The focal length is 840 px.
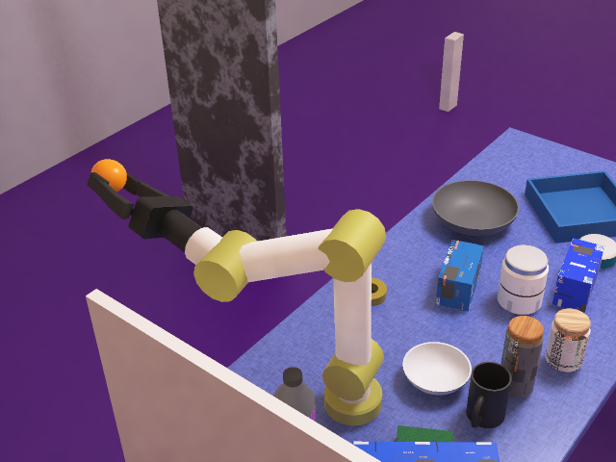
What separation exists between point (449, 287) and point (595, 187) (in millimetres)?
574

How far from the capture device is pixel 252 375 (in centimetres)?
152.1

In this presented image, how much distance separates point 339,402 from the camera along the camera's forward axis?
1420mm

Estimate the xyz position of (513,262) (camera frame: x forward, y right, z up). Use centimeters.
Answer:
(158.5, 39.0, -5.9)

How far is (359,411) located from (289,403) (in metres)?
0.171

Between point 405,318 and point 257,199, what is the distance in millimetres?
1373

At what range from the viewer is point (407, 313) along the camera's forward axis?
1646 millimetres

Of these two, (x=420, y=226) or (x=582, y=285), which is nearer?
(x=582, y=285)

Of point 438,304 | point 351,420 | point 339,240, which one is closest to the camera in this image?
point 339,240

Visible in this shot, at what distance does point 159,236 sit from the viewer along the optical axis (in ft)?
4.421

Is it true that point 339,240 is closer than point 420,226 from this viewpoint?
Yes

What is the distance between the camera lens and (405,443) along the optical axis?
118.9cm

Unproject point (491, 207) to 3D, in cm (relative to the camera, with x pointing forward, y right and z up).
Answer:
(190.8, 41.9, 5.4)

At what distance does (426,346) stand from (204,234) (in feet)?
1.622

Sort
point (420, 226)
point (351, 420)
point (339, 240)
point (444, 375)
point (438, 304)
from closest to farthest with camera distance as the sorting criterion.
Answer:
1. point (339, 240)
2. point (351, 420)
3. point (444, 375)
4. point (438, 304)
5. point (420, 226)

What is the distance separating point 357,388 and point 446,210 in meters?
0.657

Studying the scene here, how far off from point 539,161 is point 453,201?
0.307 metres

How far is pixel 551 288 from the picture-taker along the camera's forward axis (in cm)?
169.6

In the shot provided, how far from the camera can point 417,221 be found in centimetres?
188.7

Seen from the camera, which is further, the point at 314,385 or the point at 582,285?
the point at 582,285

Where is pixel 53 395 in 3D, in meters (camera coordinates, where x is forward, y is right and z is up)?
(2.593, -0.790, -0.509)

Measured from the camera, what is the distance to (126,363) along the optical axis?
1214mm

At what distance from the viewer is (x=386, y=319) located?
1634 millimetres
